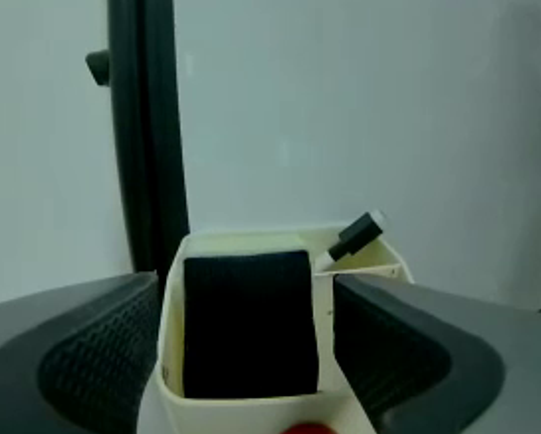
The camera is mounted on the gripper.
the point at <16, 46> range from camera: 146 mm
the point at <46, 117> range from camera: 168 mm
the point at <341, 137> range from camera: 187 mm
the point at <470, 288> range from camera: 247 mm
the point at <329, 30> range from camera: 160 mm
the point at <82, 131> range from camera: 174 mm
